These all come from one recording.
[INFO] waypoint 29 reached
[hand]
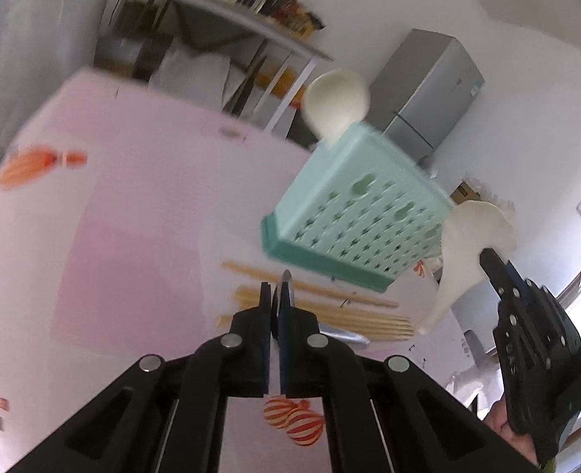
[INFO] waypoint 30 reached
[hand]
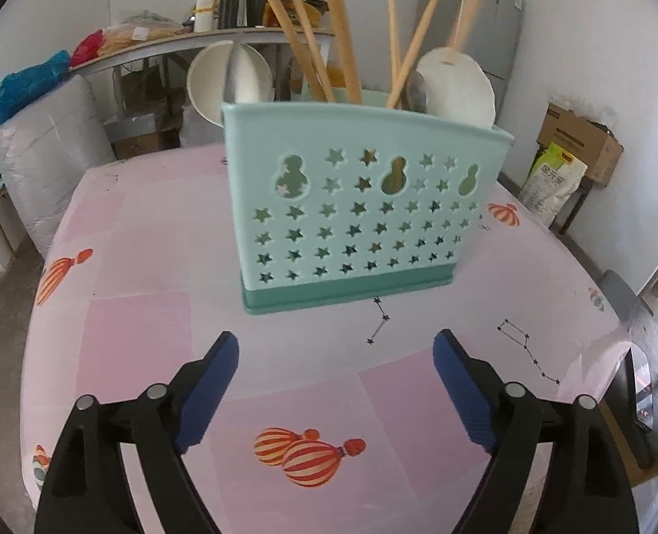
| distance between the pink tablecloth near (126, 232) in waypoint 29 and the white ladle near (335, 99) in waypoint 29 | 8.0 inches |
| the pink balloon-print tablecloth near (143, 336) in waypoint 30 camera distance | 7.3 inches |
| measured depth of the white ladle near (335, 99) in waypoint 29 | 8.1 inches |
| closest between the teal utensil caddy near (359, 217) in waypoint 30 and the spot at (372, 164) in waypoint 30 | the spot at (372, 164) in waypoint 30 |
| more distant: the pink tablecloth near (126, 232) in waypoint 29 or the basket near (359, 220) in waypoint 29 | the basket |
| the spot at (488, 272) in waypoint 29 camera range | 6.7 inches |
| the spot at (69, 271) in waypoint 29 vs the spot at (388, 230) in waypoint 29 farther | the spot at (388, 230) in waypoint 29 |
